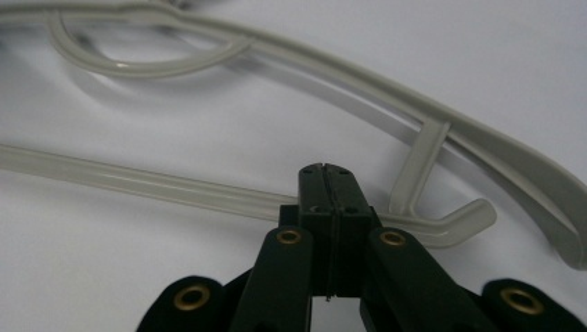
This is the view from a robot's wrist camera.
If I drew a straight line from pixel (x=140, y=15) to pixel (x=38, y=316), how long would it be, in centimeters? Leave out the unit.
16.4
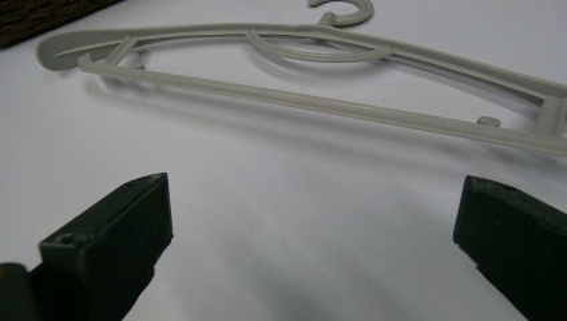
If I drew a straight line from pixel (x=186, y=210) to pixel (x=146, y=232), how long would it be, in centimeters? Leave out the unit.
8.8
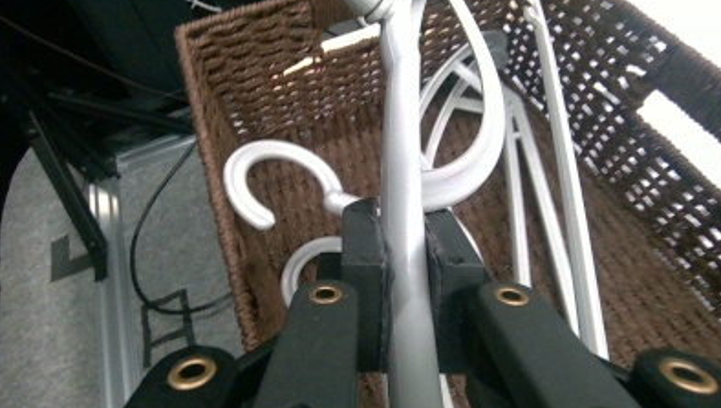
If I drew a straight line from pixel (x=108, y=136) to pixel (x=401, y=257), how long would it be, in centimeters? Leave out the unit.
136.8
